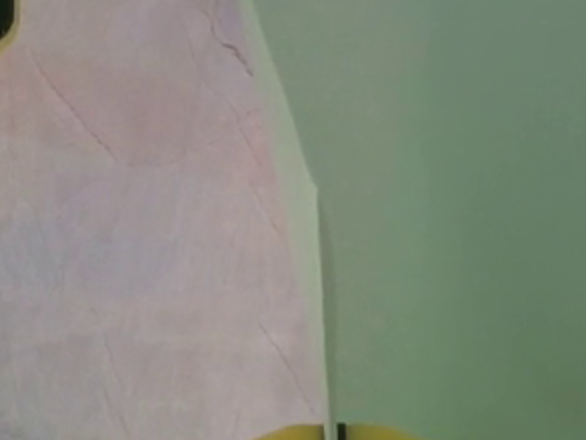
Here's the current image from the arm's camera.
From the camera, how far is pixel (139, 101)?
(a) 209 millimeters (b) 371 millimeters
(a) 209 millimeters
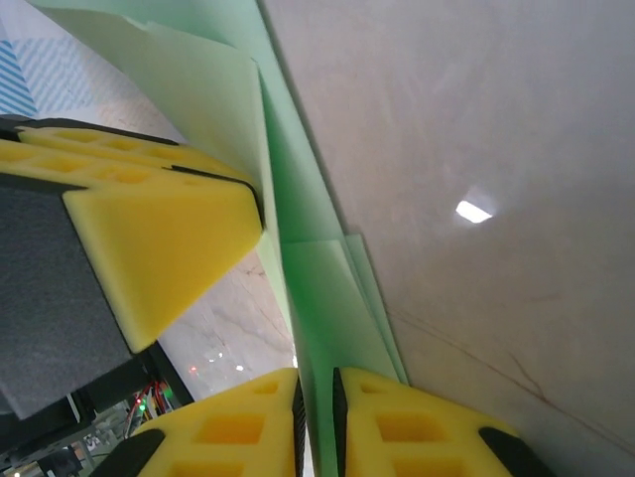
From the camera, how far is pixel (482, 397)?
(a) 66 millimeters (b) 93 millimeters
(a) 66 millimeters
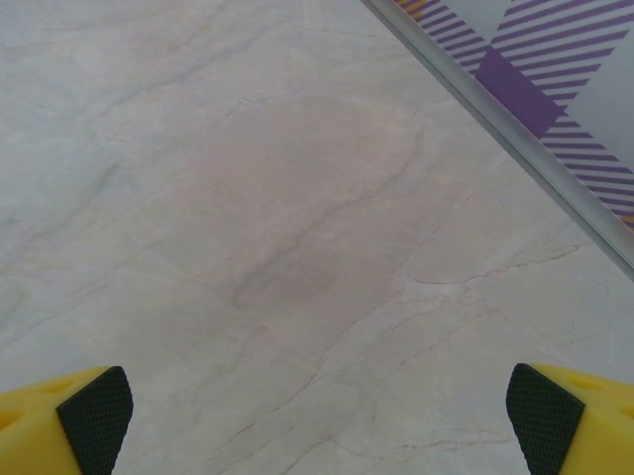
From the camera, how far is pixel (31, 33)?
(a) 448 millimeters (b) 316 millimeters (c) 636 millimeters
(b) 316 millimeters
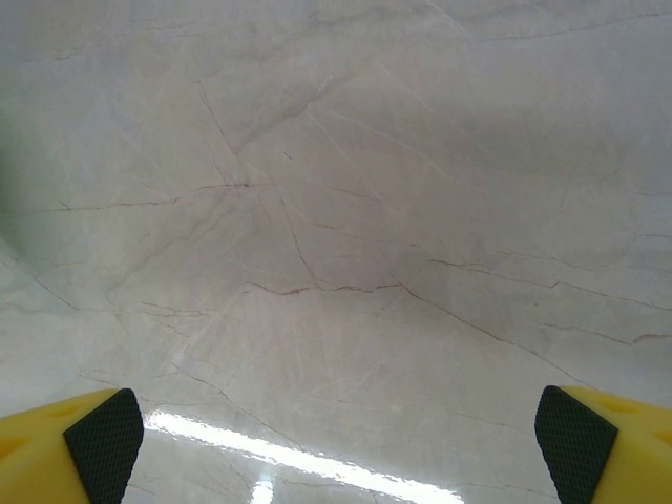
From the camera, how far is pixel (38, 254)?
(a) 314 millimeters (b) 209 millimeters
(b) 209 millimeters
